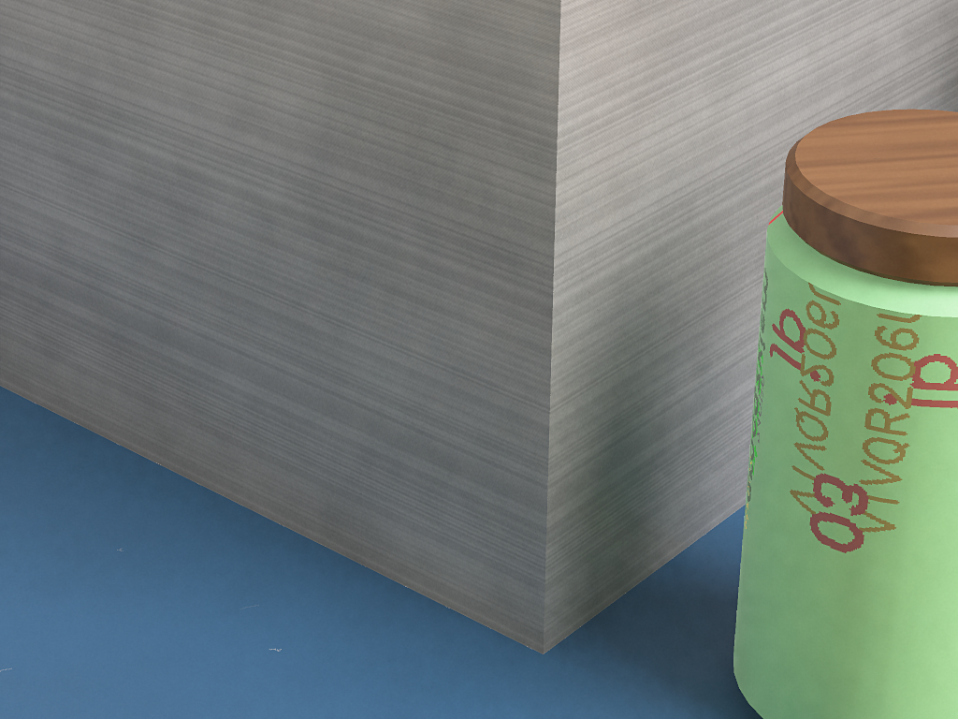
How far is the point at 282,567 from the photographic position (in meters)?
0.63

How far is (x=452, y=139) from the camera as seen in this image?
21.41 inches

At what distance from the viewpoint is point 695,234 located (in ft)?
1.92

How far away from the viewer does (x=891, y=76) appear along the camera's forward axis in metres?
0.65

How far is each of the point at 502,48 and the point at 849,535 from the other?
0.14 meters

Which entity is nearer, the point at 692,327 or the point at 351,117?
the point at 351,117

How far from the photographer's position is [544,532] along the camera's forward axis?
0.58 meters

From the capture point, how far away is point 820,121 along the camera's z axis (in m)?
0.62

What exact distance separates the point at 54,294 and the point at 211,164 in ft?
0.32

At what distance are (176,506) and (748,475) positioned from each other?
0.627 ft

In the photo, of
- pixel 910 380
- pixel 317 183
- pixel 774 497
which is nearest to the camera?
pixel 910 380

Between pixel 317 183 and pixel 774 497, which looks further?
pixel 317 183

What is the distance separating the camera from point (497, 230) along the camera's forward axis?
1.790 feet

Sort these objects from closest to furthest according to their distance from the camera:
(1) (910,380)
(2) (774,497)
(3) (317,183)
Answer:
(1) (910,380) → (2) (774,497) → (3) (317,183)

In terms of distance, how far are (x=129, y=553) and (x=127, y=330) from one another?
71 millimetres

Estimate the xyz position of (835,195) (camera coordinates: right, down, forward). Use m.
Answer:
(0.080, -0.037, 0.492)

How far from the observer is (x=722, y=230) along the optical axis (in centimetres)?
59.7

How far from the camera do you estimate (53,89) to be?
2.105 ft

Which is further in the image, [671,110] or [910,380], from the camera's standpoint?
[671,110]

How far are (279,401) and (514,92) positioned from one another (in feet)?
0.47

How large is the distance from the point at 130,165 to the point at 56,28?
0.146ft

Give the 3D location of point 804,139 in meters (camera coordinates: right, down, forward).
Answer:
(0.077, -0.052, 0.520)

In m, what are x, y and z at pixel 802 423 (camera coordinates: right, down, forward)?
(0.076, 0.015, 0.515)
